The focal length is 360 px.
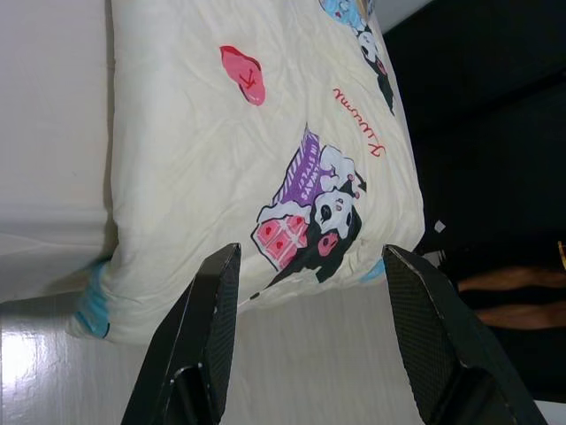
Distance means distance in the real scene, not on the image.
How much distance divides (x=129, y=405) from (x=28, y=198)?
240 millimetres

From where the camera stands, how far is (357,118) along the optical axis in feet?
1.957

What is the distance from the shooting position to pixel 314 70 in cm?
55.1

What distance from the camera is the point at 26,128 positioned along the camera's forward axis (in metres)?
0.257

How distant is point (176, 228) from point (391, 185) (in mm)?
418

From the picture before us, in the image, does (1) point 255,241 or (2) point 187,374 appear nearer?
(2) point 187,374

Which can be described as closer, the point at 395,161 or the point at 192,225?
the point at 192,225

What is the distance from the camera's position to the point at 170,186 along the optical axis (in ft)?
0.957

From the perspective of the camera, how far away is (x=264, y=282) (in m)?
0.402

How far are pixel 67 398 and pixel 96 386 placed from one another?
49 mm

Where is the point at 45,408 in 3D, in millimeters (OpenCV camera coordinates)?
(-413, 356, 621)

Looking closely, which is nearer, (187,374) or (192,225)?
(187,374)

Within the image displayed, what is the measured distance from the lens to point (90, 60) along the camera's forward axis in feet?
0.997

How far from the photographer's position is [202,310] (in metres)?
0.079

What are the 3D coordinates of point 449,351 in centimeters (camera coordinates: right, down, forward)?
(3.5, 3.0, 7.2)

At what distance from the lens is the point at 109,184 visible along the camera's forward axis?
285 millimetres

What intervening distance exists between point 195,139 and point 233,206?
0.071 m

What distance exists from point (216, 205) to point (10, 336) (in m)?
0.544

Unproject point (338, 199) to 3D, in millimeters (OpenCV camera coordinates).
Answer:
(77, -9, 478)

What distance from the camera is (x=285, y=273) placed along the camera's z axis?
42.2 cm

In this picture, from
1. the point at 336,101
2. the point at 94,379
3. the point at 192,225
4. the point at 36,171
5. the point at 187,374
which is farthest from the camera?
the point at 94,379

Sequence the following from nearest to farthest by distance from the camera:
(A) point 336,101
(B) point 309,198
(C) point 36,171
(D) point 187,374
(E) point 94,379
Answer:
(D) point 187,374
(C) point 36,171
(B) point 309,198
(A) point 336,101
(E) point 94,379

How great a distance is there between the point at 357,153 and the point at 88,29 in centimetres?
38.0
